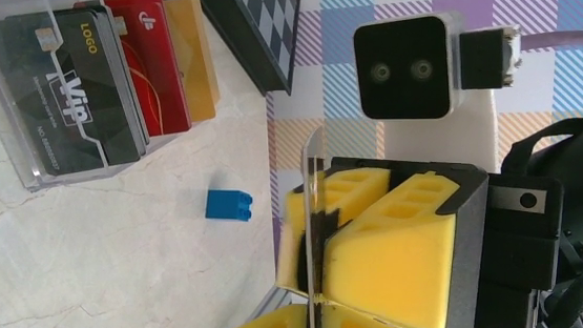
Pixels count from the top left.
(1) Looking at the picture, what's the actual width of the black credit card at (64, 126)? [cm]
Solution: 5.7 cm.
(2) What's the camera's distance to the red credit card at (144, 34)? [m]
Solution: 0.259 m.
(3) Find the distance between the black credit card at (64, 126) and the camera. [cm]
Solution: 23.4 cm.
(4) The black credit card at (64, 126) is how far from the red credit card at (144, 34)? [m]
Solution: 0.075 m.
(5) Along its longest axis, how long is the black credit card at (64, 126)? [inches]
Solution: 3.5 in.
